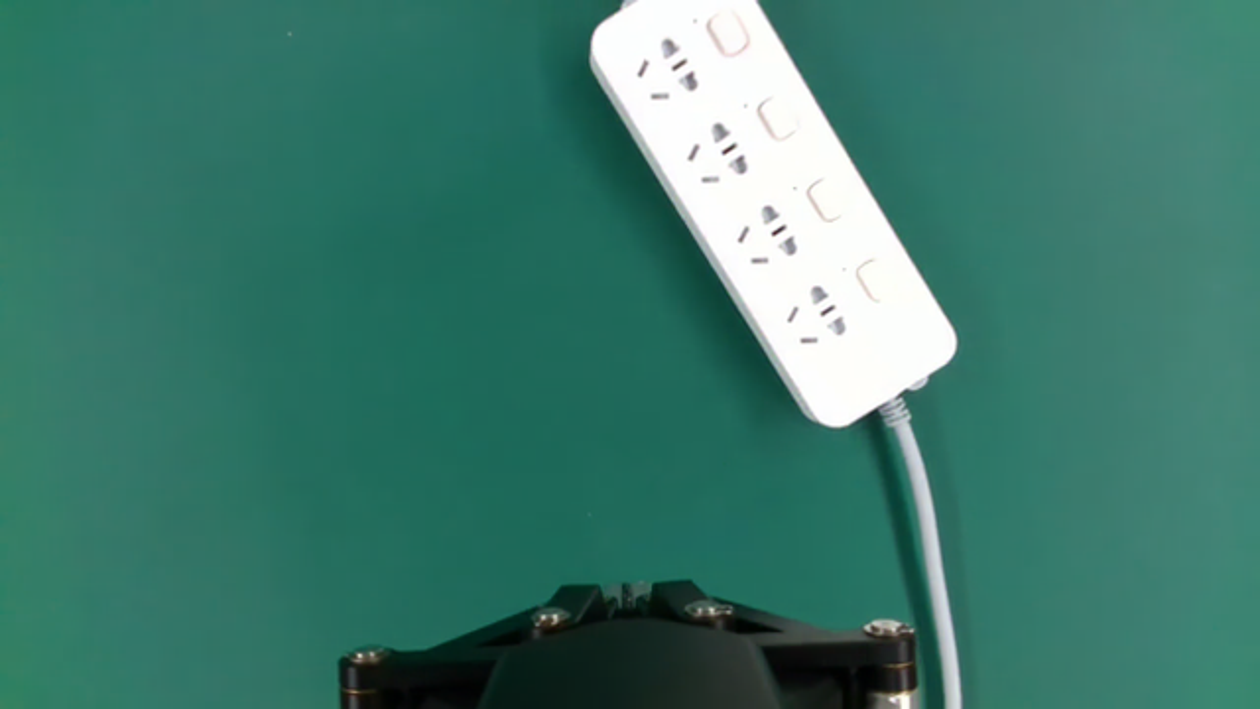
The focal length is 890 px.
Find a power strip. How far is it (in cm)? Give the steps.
Location: (697, 75)
Edge pixels: (697, 240), (843, 151)
Apparent size = √((843 − 697)² + (240 − 151)²) = 171 px
True size ≈ 7.6 cm
Distance = focal length × true size / apparent size = 890 × 7.6 / 171 = 39.6 cm
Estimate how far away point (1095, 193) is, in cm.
42.9
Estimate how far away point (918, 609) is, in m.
0.44
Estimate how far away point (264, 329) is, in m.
0.42
